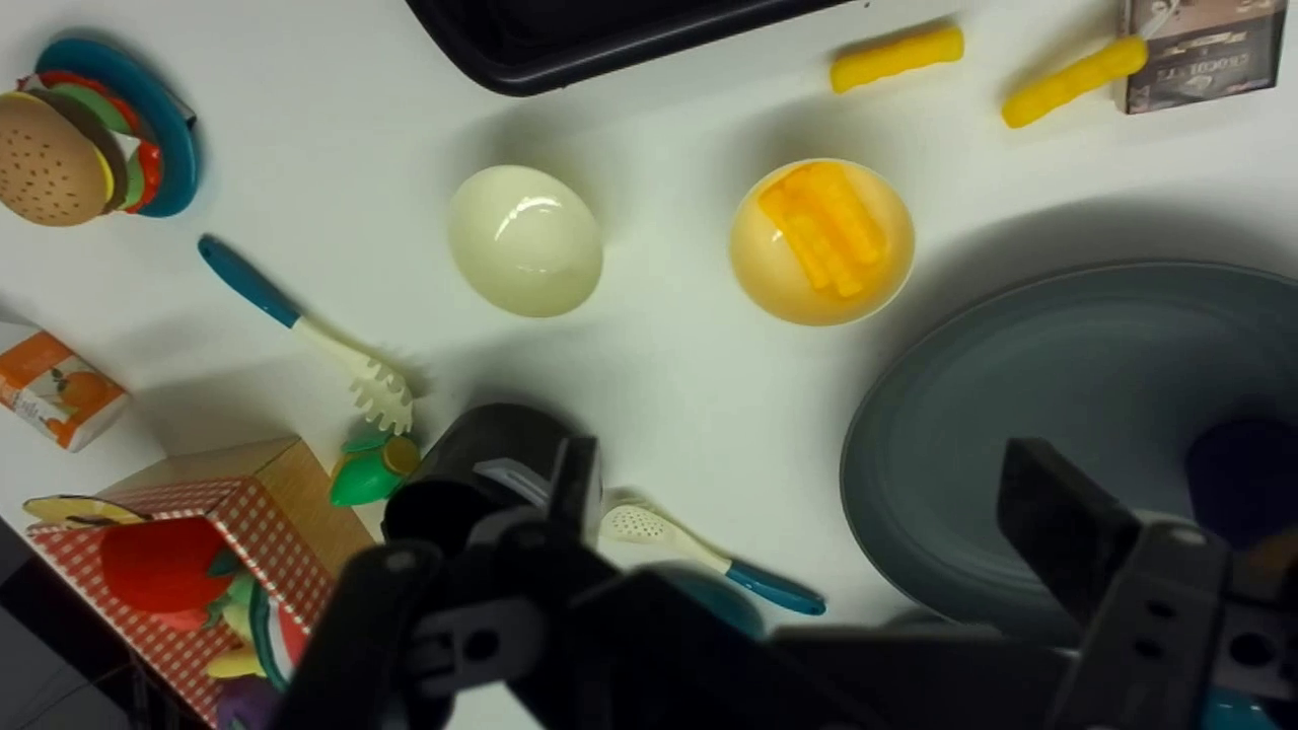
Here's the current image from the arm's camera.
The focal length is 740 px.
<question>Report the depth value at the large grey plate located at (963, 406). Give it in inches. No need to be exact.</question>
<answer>16 in</answer>
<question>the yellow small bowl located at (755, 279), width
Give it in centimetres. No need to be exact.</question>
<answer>8 cm</answer>
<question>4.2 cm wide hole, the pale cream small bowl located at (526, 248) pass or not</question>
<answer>nope</answer>
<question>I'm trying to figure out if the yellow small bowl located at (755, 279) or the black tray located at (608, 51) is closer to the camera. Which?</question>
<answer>the black tray</answer>
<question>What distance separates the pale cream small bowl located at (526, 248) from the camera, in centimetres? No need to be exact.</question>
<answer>41 cm</answer>
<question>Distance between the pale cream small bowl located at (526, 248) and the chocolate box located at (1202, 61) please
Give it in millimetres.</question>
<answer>305 mm</answer>
